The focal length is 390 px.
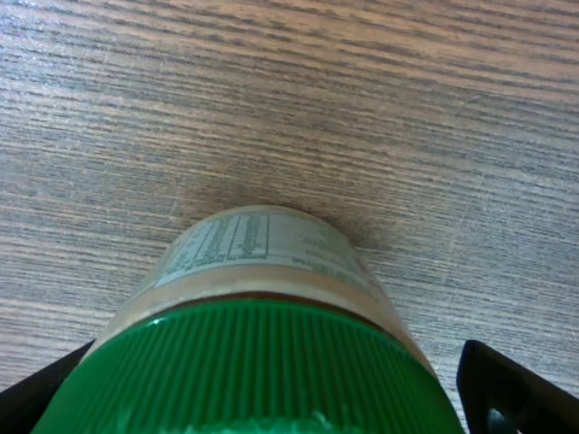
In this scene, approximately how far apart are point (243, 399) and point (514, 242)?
0.106 m

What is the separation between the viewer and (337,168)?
0.112m

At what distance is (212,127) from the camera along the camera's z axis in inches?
4.24

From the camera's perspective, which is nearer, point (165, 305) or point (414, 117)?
point (165, 305)

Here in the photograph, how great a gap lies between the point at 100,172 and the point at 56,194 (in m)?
0.015

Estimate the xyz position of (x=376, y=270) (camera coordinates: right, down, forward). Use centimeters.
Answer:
(2.7, 1.7, 12.1)

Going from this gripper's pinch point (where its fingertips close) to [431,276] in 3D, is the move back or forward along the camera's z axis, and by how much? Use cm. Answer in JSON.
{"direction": "forward", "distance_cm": 2.7}

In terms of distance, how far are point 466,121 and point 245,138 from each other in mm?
62

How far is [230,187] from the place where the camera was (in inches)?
4.42

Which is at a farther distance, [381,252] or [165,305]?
[381,252]

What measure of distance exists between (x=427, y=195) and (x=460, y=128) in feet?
0.069

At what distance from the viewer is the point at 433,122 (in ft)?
0.361

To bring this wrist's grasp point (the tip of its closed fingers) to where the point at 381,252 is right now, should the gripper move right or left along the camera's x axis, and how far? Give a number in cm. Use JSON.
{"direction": "right", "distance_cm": 2.9}

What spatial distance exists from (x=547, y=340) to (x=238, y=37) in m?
0.136

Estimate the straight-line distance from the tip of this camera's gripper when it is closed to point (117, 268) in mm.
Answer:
59

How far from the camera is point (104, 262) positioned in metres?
0.116

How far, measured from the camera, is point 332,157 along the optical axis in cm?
11.1

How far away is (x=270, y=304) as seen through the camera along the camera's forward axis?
0.203ft

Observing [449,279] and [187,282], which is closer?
[187,282]

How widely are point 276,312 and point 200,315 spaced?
0.038ft

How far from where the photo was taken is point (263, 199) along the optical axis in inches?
4.47

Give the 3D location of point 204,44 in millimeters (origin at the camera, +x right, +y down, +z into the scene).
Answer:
(-22, -46, 102)

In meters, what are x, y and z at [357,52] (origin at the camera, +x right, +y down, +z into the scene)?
(0.018, -0.044, 0.104)

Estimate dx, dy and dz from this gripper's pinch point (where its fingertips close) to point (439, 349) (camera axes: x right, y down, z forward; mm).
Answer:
(50, 9, 34)

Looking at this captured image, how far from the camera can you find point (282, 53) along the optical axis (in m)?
0.104
